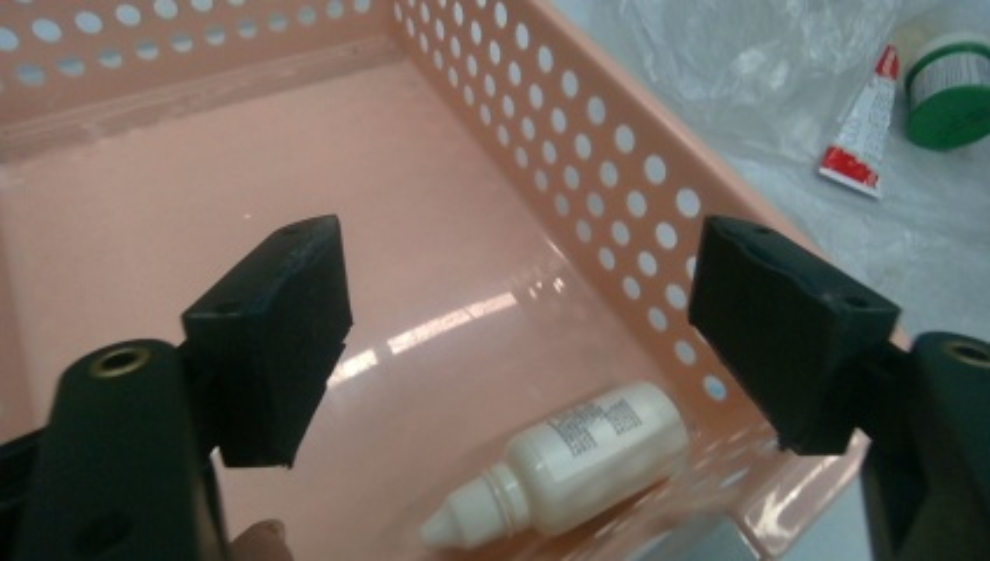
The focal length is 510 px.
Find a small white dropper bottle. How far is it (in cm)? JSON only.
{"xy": [587, 459], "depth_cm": 14.4}
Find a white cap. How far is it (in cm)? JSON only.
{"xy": [479, 517], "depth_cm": 14.1}
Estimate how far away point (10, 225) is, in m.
0.20
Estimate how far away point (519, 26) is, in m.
0.19
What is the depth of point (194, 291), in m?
0.19
